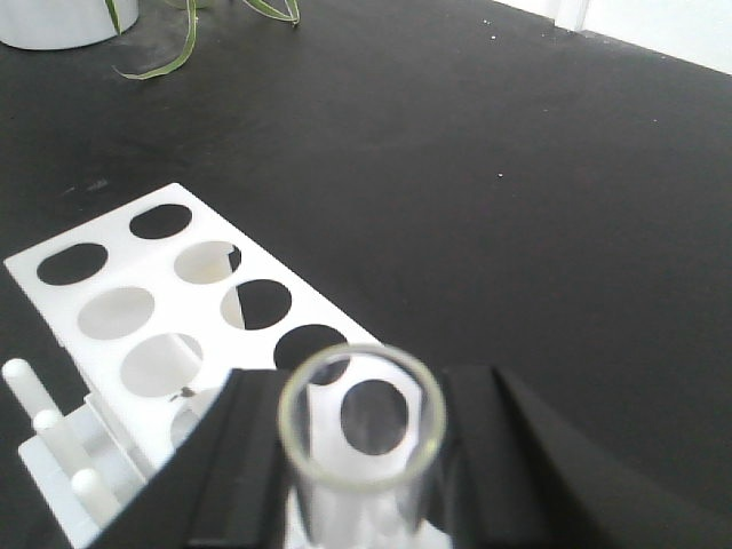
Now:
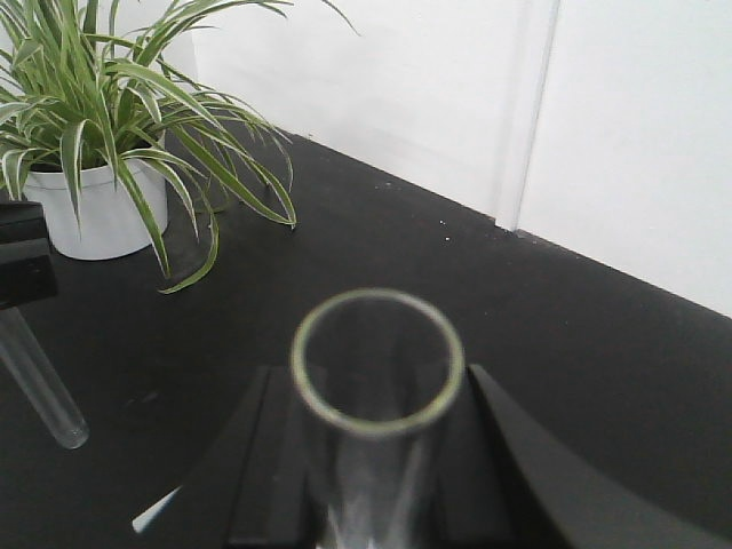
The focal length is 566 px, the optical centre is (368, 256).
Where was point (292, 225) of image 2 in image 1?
[293, 22]
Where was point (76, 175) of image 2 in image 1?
out of view
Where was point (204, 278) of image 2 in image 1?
[179, 70]
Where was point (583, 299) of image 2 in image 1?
[674, 98]
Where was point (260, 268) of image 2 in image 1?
[251, 62]
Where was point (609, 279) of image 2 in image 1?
[705, 79]
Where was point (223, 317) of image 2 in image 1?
[201, 108]
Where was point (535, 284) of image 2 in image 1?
[609, 83]
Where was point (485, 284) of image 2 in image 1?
[543, 81]
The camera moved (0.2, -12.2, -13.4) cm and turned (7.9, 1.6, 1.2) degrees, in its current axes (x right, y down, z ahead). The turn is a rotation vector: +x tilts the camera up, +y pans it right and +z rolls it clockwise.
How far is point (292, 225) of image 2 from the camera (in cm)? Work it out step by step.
Same point in image 1: (293, 22)
Lens distortion: small
With the camera's turn undone = (293, 22) rotated by (-7.9, -1.6, -1.2) degrees = (277, 110)
Shift in y = 110 - 225 = -115 px
Pixels from centre = 110 - 256 = -146 px
Depth = (focal length × move down - pixels from centre × move ahead) / shift = (566 × (-12.2) - (-146) × (-13.4)) / (-115) = (-6905.2 - 1956.4) / (-115) = -8861.6 / (-115) = 77.1 cm
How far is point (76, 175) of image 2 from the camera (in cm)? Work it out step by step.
Same point in image 1: out of view, so can't triangulate
Depth ≈ 48.0 cm
